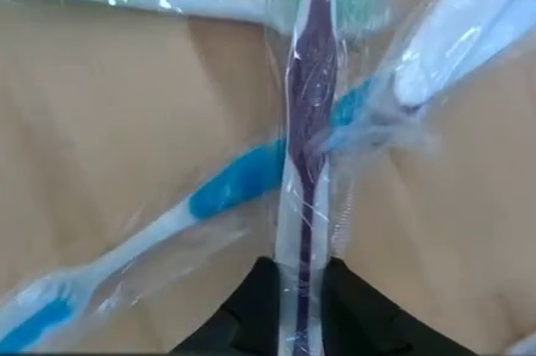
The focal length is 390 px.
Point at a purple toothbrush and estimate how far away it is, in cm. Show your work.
Location: (312, 64)
Edges: (279, 205), (328, 207)
Size in the image = sqrt((328 - 279)^2 + (207 - 205)^2) = 49 px
Real size ≈ 1.3 cm
Distance = focal length * real size / size in the image = 390 * 1.3 / 49 = 10.3 cm
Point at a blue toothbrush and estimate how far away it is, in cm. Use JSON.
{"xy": [49, 303], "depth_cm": 11.1}
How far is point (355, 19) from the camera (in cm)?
10.5
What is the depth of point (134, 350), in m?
0.113
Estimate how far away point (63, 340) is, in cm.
11.2
